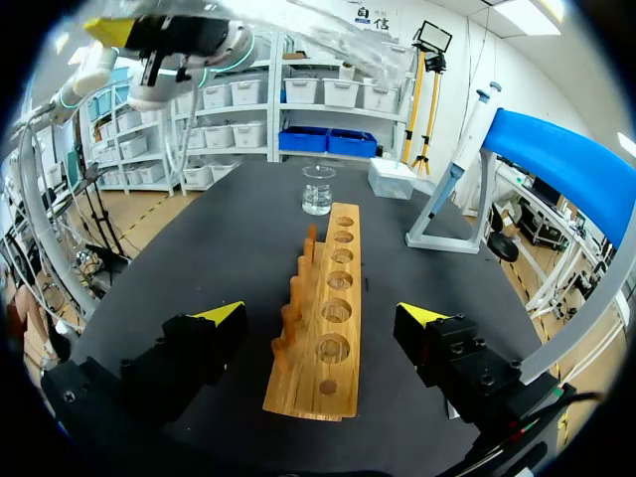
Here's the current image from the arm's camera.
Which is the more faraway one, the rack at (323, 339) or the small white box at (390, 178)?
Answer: The small white box
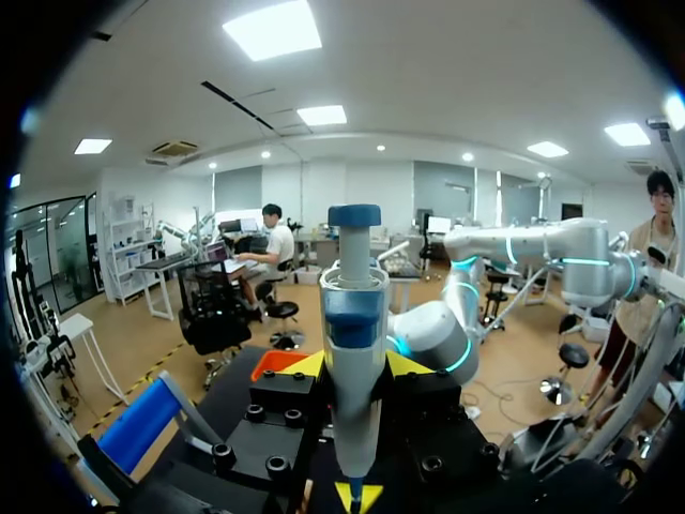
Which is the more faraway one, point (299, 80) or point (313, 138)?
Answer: Point (313, 138)
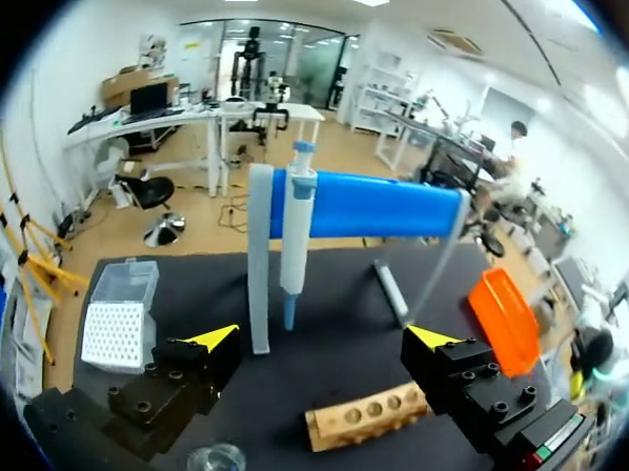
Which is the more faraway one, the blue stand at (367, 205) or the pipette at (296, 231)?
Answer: The blue stand
